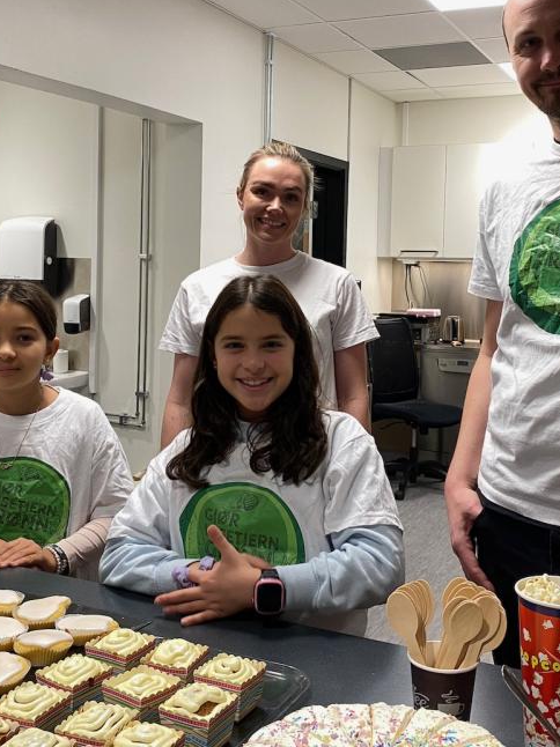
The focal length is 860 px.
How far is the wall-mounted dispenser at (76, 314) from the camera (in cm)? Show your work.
Edges: (76, 294), (76, 335)
Actual size ≈ 20.7 cm
Size in pixels = 335 - 294 = 41 px
Distance from the camera = focal length × actual size / size in pixels = 860 × 20.7 / 41 = 434.2 cm
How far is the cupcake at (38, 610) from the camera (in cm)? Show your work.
Edges: (12, 614), (71, 604)
Actual size ≈ 8.3 cm
Size in pixels = √((71 - 12)² + (614 - 604)²) = 60 px
Distance from the camera = focal length × actual size / size in pixels = 860 × 8.3 / 60 = 119.0 cm
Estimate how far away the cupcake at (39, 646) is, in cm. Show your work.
Edges: (13, 650), (73, 638)
Actual size ≈ 7.8 cm
Size in pixels = √((73 - 13)² + (650 - 638)²) = 61 px
Distance from the camera = focal length × actual size / size in pixels = 860 × 7.8 / 61 = 110.0 cm
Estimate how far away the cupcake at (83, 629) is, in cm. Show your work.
Edges: (55, 627), (118, 624)
Actual size ≈ 8.6 cm
Size in pixels = √((118 - 55)² + (627 - 624)²) = 63 px
Distance from the camera = focal length × actual size / size in pixels = 860 × 8.6 / 63 = 117.4 cm
